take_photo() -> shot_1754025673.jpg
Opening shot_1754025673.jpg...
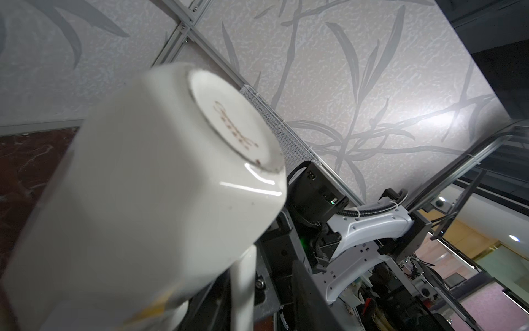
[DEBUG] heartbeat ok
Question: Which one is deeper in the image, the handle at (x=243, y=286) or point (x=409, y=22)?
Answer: point (x=409, y=22)

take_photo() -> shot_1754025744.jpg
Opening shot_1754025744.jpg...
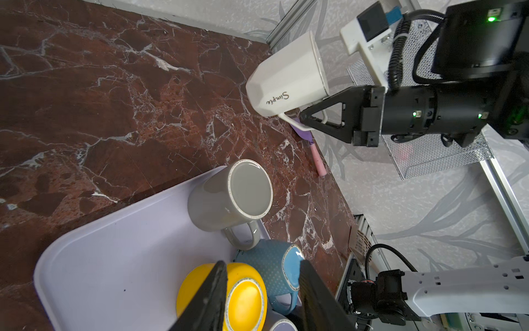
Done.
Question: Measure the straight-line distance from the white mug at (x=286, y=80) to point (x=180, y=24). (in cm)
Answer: 33.2 centimeters

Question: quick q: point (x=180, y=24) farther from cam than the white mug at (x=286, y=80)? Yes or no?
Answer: yes

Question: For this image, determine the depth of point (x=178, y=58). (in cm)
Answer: 37.9 centimeters

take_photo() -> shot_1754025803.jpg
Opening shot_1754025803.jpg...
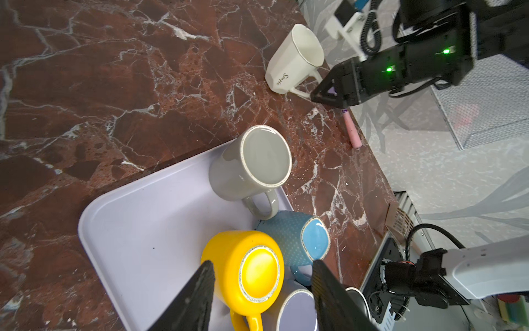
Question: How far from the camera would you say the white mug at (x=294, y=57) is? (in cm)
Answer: 33.7 centimeters

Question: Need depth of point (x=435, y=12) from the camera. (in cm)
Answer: 21.4 centimeters

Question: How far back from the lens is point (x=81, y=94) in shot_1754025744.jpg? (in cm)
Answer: 24.9 centimeters

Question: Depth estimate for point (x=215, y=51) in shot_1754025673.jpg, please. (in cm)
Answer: 62.2 centimeters

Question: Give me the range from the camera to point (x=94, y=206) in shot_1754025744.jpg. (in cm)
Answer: 22.2 centimeters

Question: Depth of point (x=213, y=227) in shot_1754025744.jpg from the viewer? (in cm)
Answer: 27.4 centimeters

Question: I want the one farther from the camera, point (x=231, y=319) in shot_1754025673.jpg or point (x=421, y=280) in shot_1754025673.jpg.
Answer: point (x=421, y=280) in shot_1754025673.jpg

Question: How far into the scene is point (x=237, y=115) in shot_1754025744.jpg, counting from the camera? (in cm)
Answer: 44.2 centimeters

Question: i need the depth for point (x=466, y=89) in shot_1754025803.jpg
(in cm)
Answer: 40.9 centimeters

